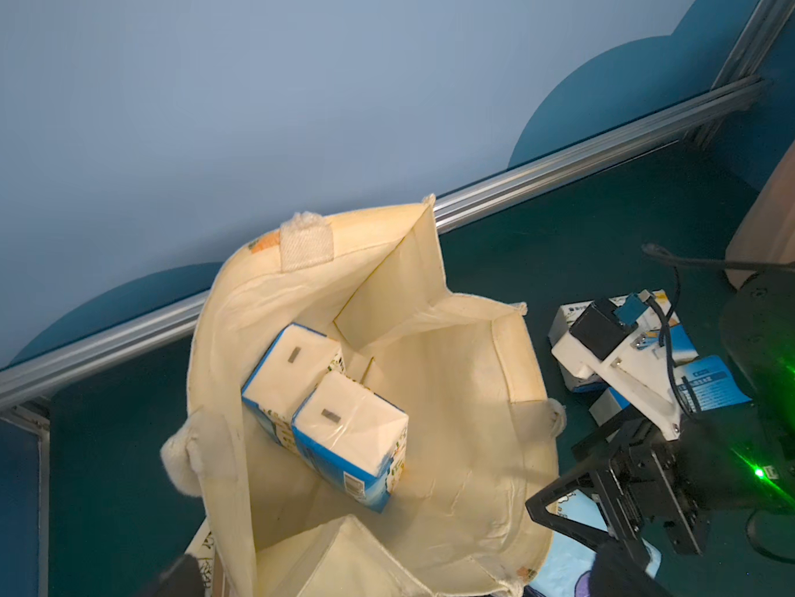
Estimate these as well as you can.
Which side of the fingers is the canvas bag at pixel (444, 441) on, and how far over? [cm] Roughly is fine.
Answer:
Right: 5 cm.
Determine the axial distance between the fingertips and the canvas bag. [cm] Roughly is fine.
Answer:
Roughly 26 cm.
